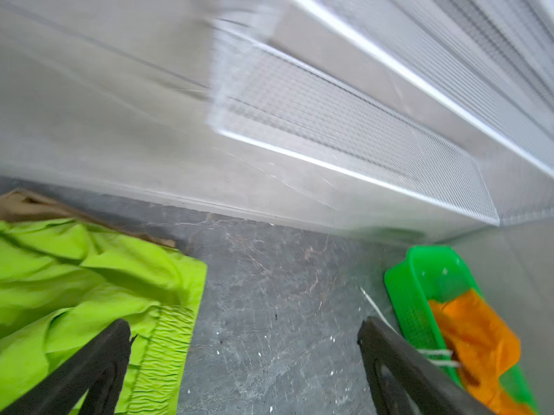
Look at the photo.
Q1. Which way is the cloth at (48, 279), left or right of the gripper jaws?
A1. left

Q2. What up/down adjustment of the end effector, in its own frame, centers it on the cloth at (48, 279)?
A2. 10.6 cm down

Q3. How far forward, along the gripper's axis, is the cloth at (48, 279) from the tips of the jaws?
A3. 14.4 cm

